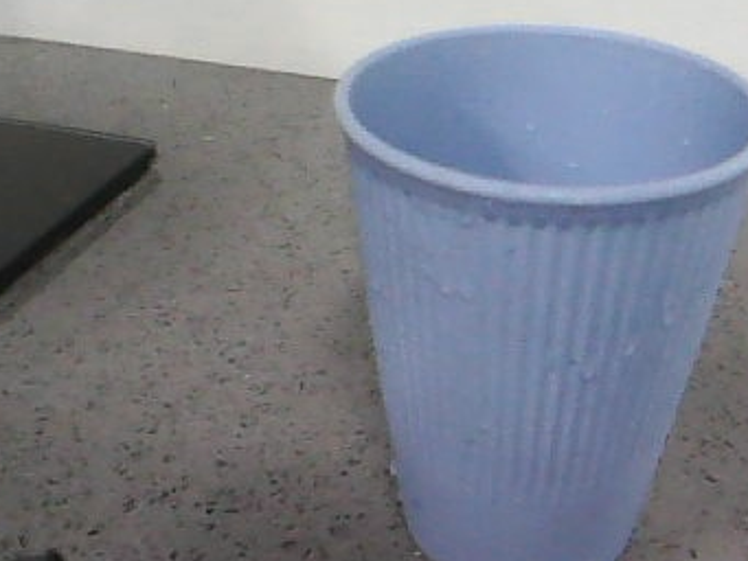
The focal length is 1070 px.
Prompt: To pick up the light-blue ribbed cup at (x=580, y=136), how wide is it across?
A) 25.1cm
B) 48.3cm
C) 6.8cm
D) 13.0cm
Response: C

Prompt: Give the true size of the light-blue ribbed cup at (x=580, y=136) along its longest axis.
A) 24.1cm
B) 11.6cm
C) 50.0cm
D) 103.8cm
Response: B

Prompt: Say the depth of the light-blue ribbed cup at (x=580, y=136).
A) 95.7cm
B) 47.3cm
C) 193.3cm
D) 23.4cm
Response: D

